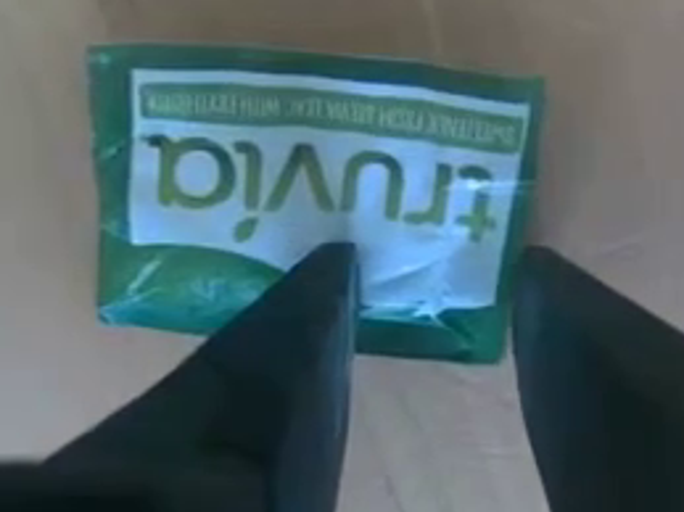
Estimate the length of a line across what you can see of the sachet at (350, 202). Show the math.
Real span ≈ 4.8 cm
Edges: (97, 175), (525, 222)
Span in pixels = √((525 - 97)² + (222 - 175)²) = 431 px
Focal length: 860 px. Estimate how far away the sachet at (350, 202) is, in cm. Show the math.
Depth = focal length × real span / span in pixels = 860 × 4.8 / 431 = 9.6 cm
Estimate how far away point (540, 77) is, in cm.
9.6
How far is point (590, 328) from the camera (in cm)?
7.7
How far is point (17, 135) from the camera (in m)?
0.099
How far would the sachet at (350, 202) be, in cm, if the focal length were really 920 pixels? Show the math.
Depth = focal length × real span / span in pixels = 920 × 4.8 / 431 = 10.2 cm
